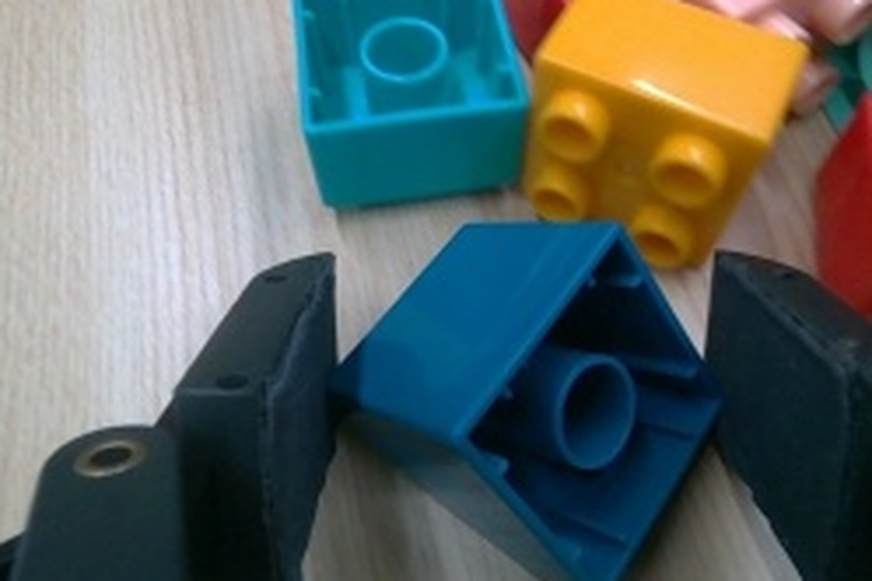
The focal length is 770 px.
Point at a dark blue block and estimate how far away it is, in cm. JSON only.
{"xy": [499, 362], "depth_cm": 7.2}
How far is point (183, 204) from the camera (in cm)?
12.6
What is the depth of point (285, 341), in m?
0.073
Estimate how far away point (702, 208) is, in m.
0.105
